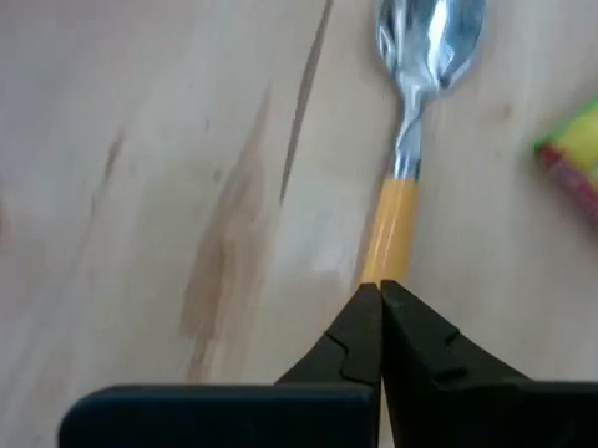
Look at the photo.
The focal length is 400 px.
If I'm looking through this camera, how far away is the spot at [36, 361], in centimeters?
13 centimeters.
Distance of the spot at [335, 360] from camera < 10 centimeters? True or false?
True.
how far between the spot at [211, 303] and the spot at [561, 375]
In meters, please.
That's roughly 0.14 meters.
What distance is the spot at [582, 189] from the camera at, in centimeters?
That's 14 centimeters.
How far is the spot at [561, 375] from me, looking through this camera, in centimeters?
Roughly 15 centimeters from the viewpoint.
